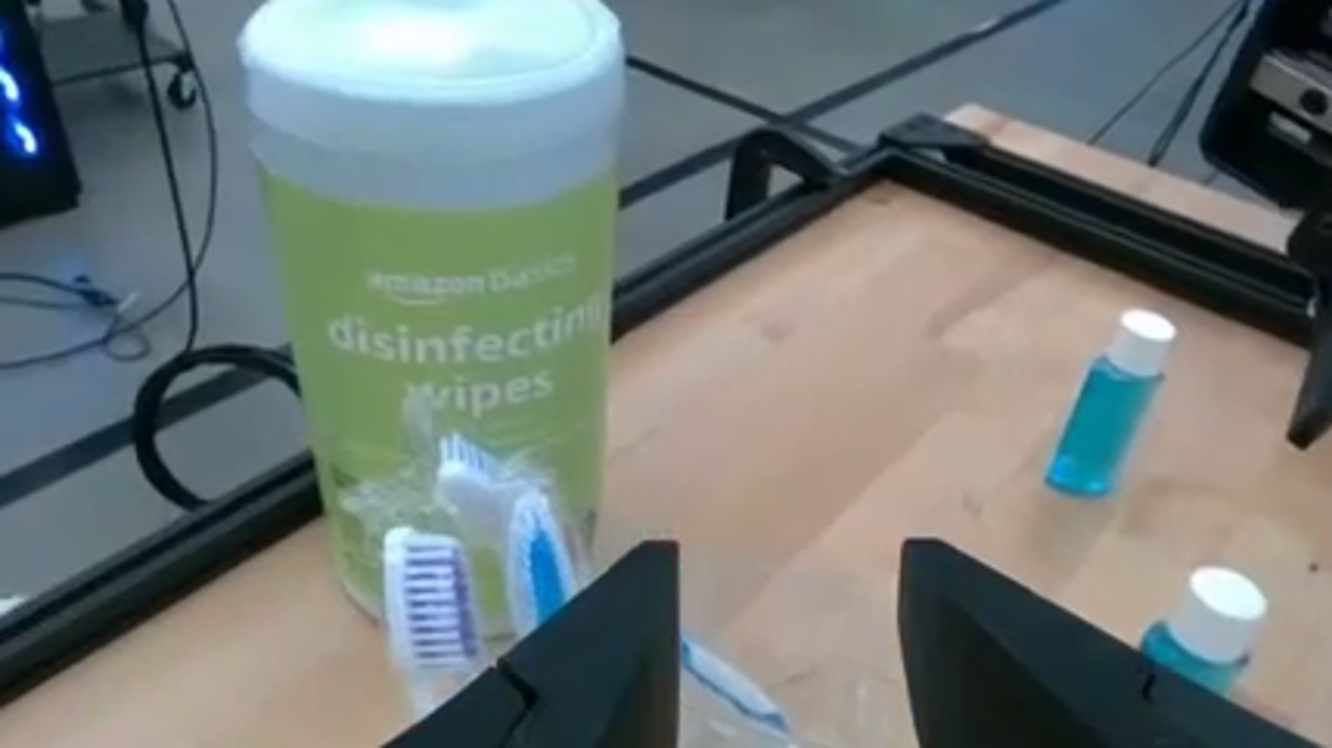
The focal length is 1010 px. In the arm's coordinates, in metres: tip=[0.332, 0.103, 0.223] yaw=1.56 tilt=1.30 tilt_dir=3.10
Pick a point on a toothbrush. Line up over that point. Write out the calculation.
Toothbrush: pixel (430, 603)
Where the gripper would land: below the image
Gap right in the image ≈ -0.055 m
Gap up in the image ≈ 0.060 m
Image right, in the arm's axes = (cos(yaw), sin(yaw)) = (cos(1.56), sin(1.56)) = (0.011, 1.000)
Image up, in the arm's axes = (-sin(yaw), cos(yaw)) = (-1.000, 0.011)
Move = gap right × image right + gap up × image up = -0.055 × (0.011, 1.000) + 0.060 × (-1.000, 0.011) = (-0.061, -0.054) m
New position = tip + move = (0.332, 0.103) + (-0.061, -0.054) = (0.271, 0.049) m
Distance to move = √((-0.061)² + (-0.054)²) = 0.081 m
Lined up to begin with (within 0.02 m)? 0.081 ≥ 0.02, so no
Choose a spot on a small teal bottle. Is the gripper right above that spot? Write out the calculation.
Small teal bottle: pixel (1128, 370)
Where the gripper would land: below the image
Gap right in the image ≈ 0.191 m
Gap up in the image ≈ 0.278 m
Image right, in the arm's axes = (cos(yaw), sin(yaw)) = (cos(1.56), sin(1.56)) = (0.011, 1.000)
Image up, in the arm's axes = (-sin(yaw), cos(yaw)) = (-1.000, 0.011)
Move = gap right × image right + gap up × image up = 0.191 × (0.011, 1.000) + 0.278 × (-1.000, 0.011) = (-0.276, 0.194) m
New position = tip + move = (0.332, 0.103) + (-0.276, 0.194) = (0.056, 0.297) m
Distance to move = √((-0.276)² + 0.194²) = 0.337 m
Lined up (within 0.02 m)? 0.337 ≥ 0.02, so no
